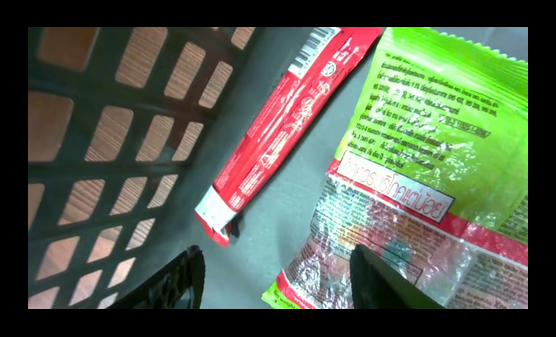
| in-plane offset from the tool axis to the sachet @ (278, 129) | 0.0 inches to the right, 1.1 inches up |
